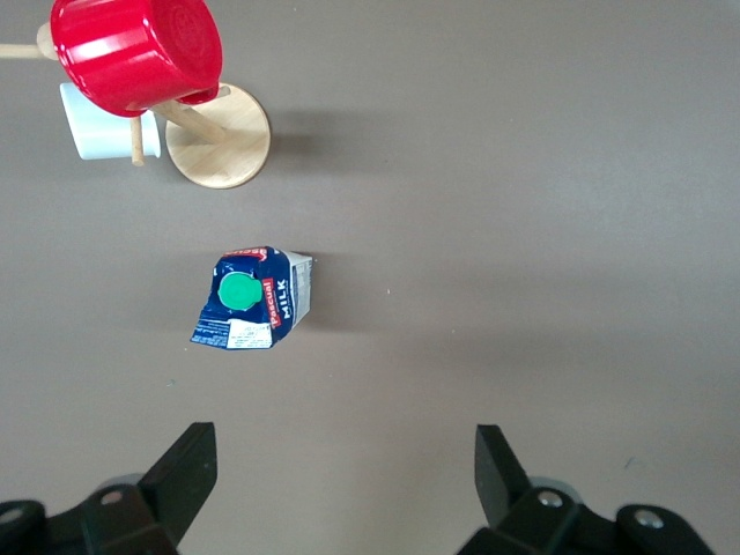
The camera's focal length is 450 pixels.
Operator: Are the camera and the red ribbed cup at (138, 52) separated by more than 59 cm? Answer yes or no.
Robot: No.
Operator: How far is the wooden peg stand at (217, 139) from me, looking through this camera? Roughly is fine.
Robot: 53 cm.
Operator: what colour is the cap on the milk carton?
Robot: the cap is green.
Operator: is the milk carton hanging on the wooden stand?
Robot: no, it's on the grey surface away from the stand.
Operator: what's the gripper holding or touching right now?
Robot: nothing at all
